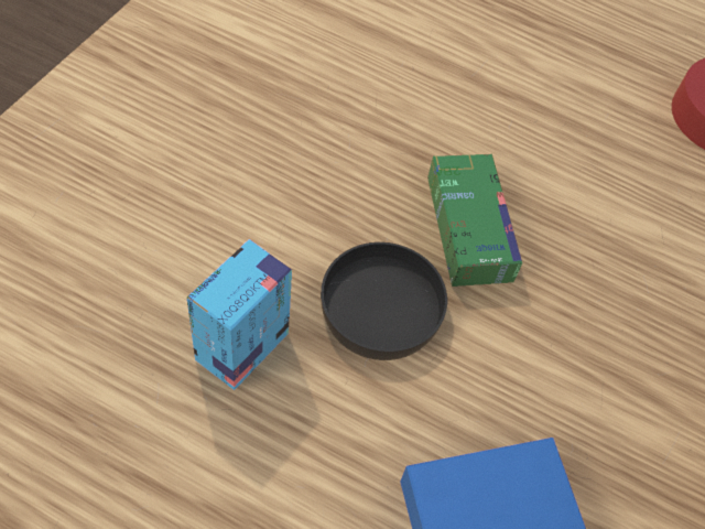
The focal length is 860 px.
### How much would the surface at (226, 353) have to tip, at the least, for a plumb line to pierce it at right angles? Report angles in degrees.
90

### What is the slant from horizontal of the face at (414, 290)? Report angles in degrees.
0

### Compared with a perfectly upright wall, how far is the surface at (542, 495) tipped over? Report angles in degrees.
90

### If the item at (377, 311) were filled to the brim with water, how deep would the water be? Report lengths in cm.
1

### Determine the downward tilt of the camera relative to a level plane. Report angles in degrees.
56

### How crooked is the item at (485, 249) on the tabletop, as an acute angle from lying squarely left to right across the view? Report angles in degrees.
83

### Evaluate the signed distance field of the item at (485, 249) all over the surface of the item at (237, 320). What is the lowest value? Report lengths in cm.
8

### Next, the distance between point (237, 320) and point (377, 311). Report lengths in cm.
9

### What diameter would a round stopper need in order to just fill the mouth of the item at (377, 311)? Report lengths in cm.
5

